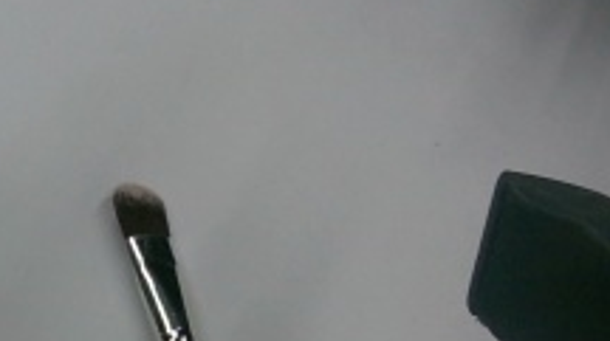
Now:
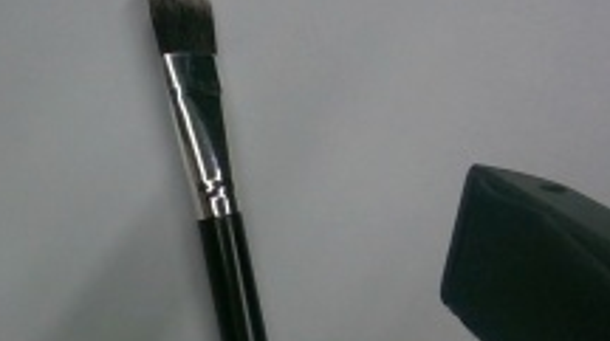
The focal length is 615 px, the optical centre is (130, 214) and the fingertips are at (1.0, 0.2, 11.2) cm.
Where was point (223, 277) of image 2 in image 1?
out of view
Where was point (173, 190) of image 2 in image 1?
out of view
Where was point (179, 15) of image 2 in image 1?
[137, 209]
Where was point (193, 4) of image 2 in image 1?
[148, 201]
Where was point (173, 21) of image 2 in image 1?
[133, 213]
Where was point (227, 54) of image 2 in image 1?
[179, 239]
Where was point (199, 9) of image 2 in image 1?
[153, 205]
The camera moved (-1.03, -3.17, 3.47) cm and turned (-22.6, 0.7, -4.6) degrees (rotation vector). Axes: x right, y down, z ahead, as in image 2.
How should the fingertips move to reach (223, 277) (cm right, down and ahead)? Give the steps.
In image 1: out of view, so can't triangulate
Depth ~ 16.4 cm
Right of the camera = (x - centre x) * depth / focal length = (223 - 130) * 16.4 / 615 = 2.5 cm
Down from the camera = (y - centre y) * depth / focal length = (277 - 214) * 16.4 / 615 = 1.7 cm
Offset = (right, down, depth) - fingertips = (2.5, 1.7, 16.4) - (1.0, 0.2, 11.2) = (1.5, 1.5, 5.2) cm
Between the fingers? no
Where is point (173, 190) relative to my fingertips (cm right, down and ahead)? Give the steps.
In image 1: out of view, so can't triangulate
Depth ~ 17.4 cm
Right of the camera = (x - centre x) * depth / focal length = (173 - 130) * 17.4 / 615 = 1.2 cm
Down from the camera = (y - centre y) * depth / focal length = (190 - 214) * 17.4 / 615 = -0.7 cm
Offset = (right, down, depth) - fingertips = (1.2, -0.7, 17.4) - (1.0, 0.2, 11.2) = (0.2, -0.9, 6.2) cm
Between the fingers? no
